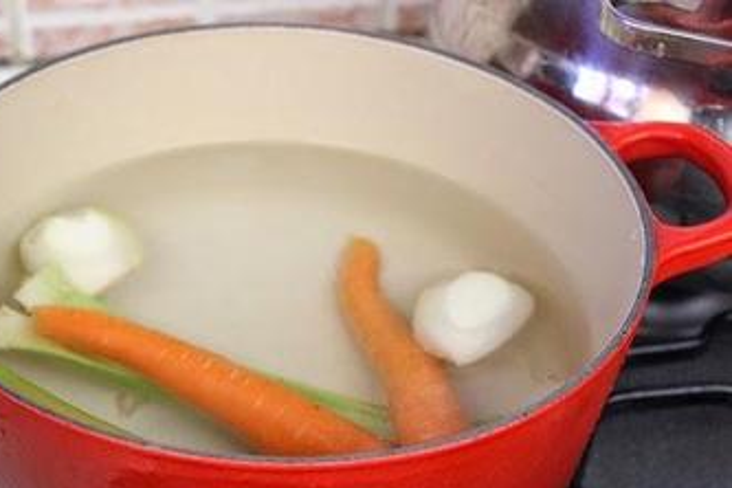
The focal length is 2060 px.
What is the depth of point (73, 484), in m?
0.64
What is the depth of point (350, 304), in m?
0.81
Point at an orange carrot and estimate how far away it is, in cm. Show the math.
Position in the image: (209, 385)
Endpoints: (38, 311), (376, 447)
Size in the image = sqrt((376 - 38)^2 + (447 - 311)^2) = 364 px
Actual size ≈ 12.9 cm
Distance = focal length * actual size / size in the image = 2060 * 12.9 / 364 = 73.0 cm
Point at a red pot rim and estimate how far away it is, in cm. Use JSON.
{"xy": [330, 458], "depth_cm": 61.2}
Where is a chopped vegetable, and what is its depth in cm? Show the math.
Position in the image: (71, 297)
Endpoints: (1, 311), (387, 425)
Size in the image = sqrt((387 - 1)^2 + (425 - 311)^2) = 402 px
Actual size ≈ 15.2 cm
Distance = focal length * actual size / size in the image = 2060 * 15.2 / 402 = 77.9 cm
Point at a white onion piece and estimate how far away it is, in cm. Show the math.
Position in the image: (471, 315)
Endpoints: (414, 333), (530, 297)
Size in the image = sqrt((530 - 414)^2 + (333 - 297)^2) = 121 px
Actual size ≈ 4.7 cm
Distance = focal length * actual size / size in the image = 2060 * 4.7 / 121 = 80.0 cm
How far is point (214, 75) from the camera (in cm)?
83.4
